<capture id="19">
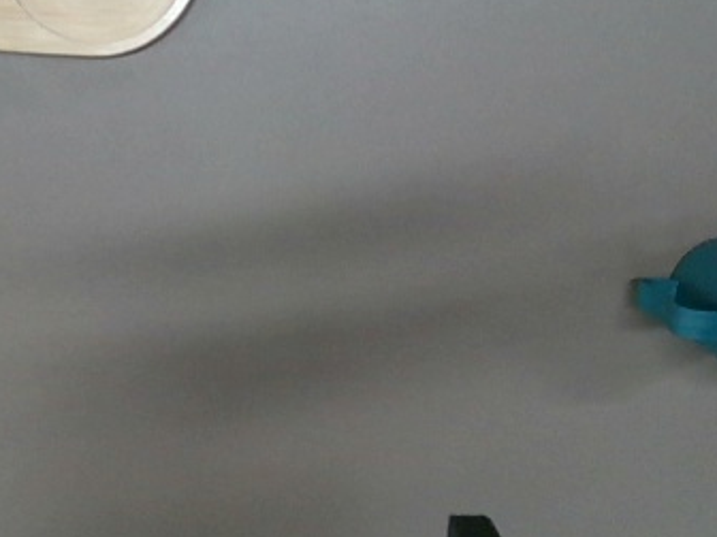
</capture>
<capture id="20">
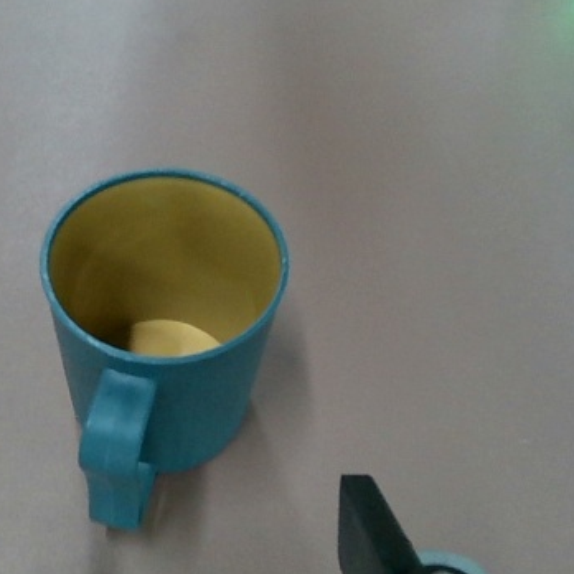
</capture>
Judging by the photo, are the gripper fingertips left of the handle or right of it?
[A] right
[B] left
A
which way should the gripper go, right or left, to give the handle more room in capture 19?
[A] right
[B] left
B
